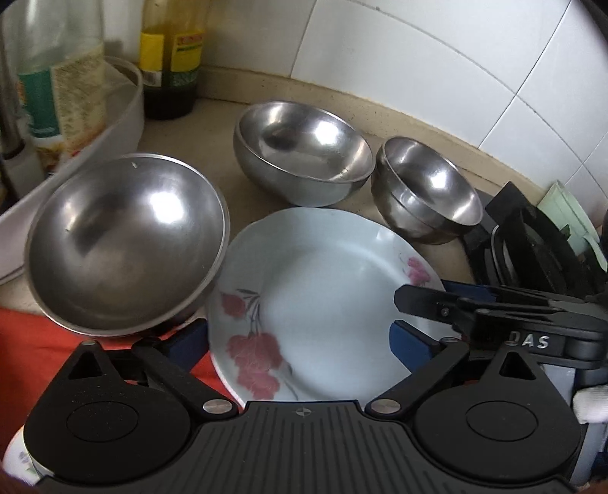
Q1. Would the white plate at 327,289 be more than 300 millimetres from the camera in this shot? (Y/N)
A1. N

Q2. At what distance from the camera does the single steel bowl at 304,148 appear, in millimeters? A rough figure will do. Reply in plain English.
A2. In camera coordinates, the single steel bowl at 304,148 has a depth of 238 millimetres.

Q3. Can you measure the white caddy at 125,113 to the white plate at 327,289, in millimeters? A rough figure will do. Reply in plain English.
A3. Measured point to point, the white caddy at 125,113 and the white plate at 327,289 are 194 millimetres apart.

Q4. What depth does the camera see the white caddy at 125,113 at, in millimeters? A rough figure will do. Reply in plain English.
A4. The white caddy at 125,113 appears at a camera distance of 157 millimetres.

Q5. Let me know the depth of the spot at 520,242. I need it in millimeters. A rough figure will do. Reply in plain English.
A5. The picture puts the spot at 520,242 at a depth of 242 millimetres.

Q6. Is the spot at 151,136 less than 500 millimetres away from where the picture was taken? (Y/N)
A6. Y

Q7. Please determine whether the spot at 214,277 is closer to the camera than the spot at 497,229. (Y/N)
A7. Y

